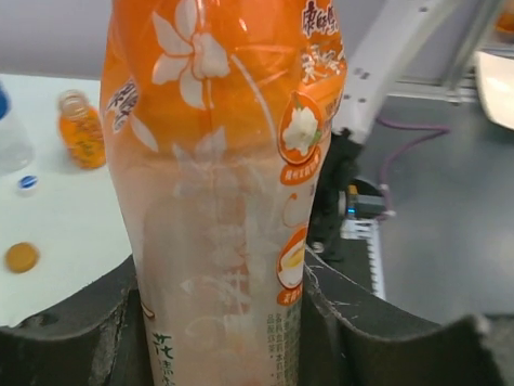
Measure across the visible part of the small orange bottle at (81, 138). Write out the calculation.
Physical size ~ 11.7 cm
Edges: (74, 90), (86, 168)
Size in pixels = sqrt((86 - 74)**2 + (168 - 90)**2) = 79 px
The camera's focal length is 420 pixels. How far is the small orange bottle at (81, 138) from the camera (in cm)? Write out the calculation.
Depth = focal length * physical size / size in pixels = 420 * 11.7 / 79 = 62.2 cm
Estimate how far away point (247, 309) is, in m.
0.091
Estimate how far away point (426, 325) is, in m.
0.070
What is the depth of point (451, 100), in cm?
75.2
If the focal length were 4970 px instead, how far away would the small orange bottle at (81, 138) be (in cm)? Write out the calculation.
Depth = focal length * physical size / size in pixels = 4970 * 11.7 / 79 = 736.1 cm
